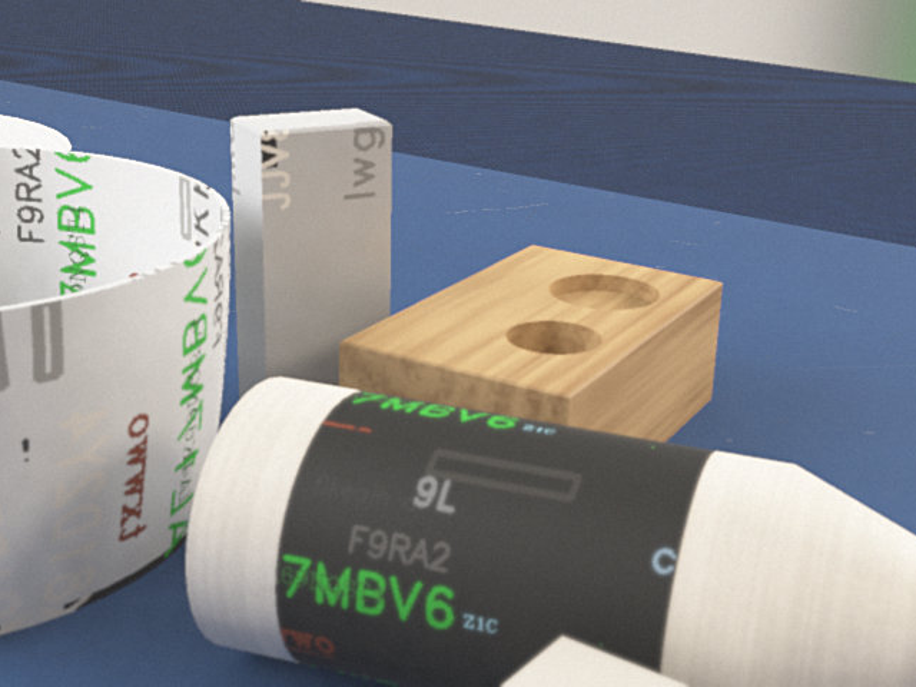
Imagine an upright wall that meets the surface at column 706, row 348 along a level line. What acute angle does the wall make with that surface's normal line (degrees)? 90
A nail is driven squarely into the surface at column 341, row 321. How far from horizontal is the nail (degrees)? 0
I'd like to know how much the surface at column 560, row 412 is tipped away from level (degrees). 90
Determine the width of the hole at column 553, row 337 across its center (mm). 21
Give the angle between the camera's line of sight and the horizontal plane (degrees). 21
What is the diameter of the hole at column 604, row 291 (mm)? 26
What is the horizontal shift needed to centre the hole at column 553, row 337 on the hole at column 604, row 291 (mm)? 35
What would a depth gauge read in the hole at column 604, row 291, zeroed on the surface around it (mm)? 4
